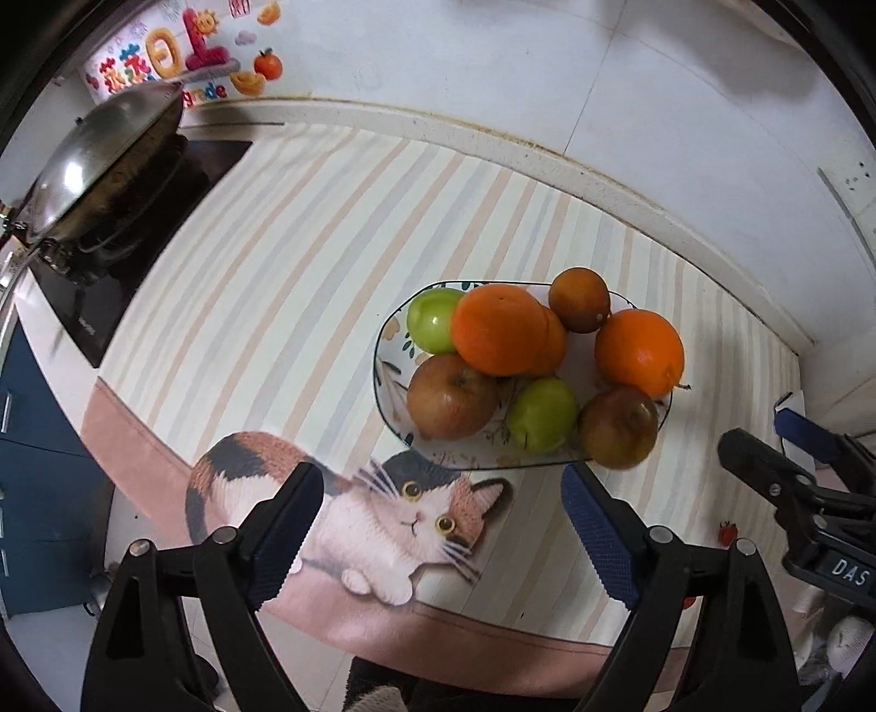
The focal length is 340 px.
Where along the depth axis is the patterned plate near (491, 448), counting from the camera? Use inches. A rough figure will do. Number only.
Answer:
10
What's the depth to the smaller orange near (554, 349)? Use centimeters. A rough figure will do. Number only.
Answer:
25
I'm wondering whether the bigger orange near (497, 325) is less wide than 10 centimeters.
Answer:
yes
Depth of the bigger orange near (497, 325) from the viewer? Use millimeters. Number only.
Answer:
194
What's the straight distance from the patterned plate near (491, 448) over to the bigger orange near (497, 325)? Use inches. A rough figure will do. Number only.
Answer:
4
